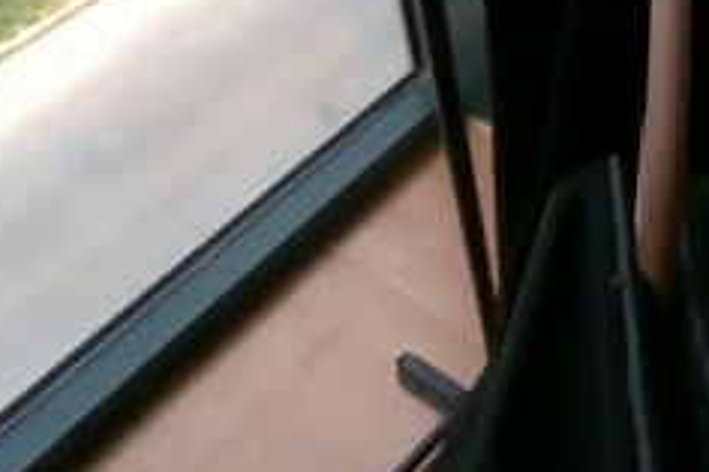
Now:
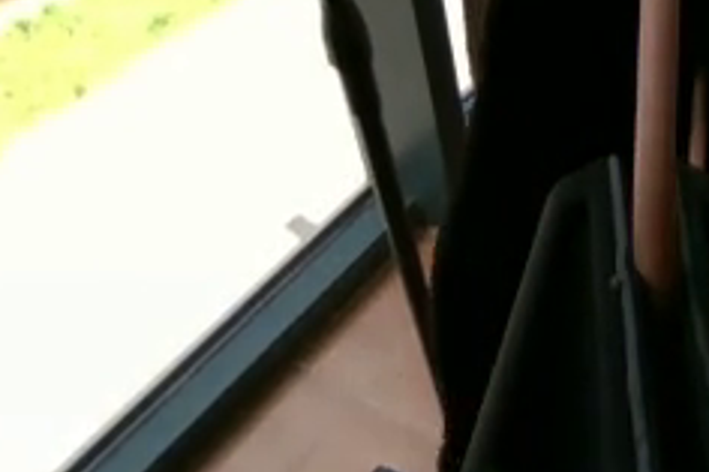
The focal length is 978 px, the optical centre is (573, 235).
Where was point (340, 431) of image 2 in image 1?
[369, 314]
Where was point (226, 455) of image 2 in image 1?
[255, 335]
